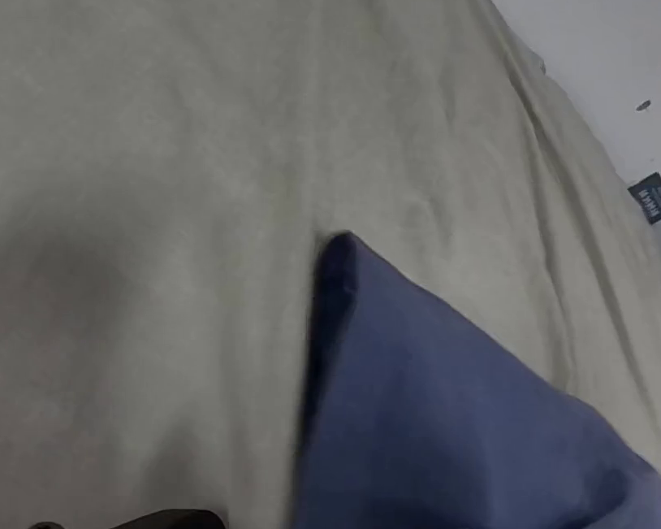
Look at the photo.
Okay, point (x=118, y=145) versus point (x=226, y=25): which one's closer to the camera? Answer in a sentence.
Point (x=118, y=145) is closer.
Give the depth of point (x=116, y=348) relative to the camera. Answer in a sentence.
Its depth is about 9.8 cm.
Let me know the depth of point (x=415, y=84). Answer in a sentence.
I'd estimate 27.1 cm.
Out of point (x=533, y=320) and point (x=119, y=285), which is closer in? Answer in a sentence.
It looks like point (x=119, y=285) is nearer.
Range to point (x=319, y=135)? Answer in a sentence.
That's 18.1 cm.
